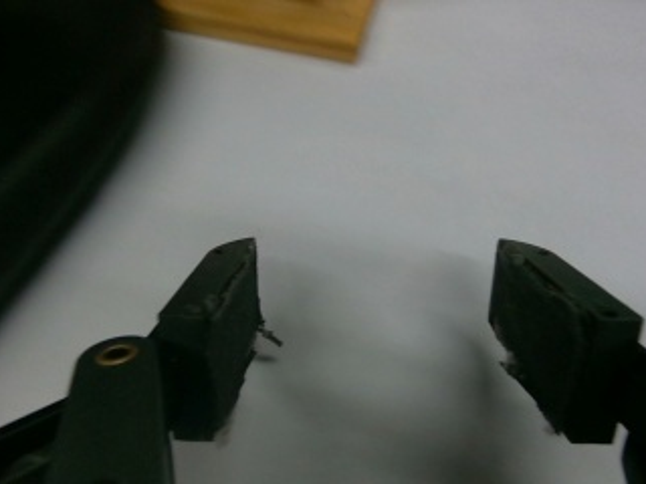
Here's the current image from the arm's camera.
[request] how far away is the surface at (3, 238) from the camera in this shot
Measure in mm.
[reply] 122
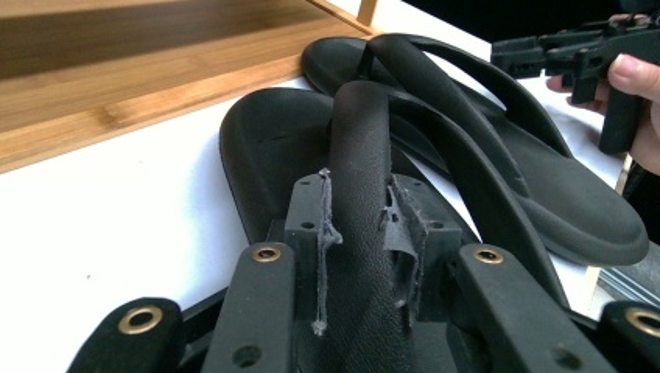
[request] how far away is the surface at (150, 280) from the camera in this shot
Measure in mm.
[reply] 153
